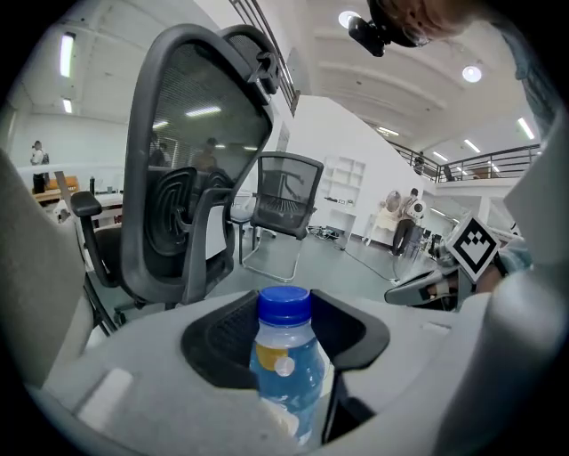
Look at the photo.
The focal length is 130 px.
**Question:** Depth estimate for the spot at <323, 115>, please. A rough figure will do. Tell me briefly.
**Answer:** Seen from the camera, the spot at <323, 115> lies at a depth of 299 cm.

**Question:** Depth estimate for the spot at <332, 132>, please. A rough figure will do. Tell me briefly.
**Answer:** Seen from the camera, the spot at <332, 132> lies at a depth of 301 cm.

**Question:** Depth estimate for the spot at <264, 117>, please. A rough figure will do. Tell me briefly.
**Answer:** Seen from the camera, the spot at <264, 117> lies at a depth of 41 cm.

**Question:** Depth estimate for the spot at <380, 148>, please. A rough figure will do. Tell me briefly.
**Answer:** Seen from the camera, the spot at <380, 148> lies at a depth of 277 cm.

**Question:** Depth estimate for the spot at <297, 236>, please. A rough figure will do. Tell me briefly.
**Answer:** Seen from the camera, the spot at <297, 236> lies at a depth of 105 cm.

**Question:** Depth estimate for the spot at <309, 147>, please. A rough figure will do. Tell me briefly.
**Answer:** Seen from the camera, the spot at <309, 147> lies at a depth of 325 cm.

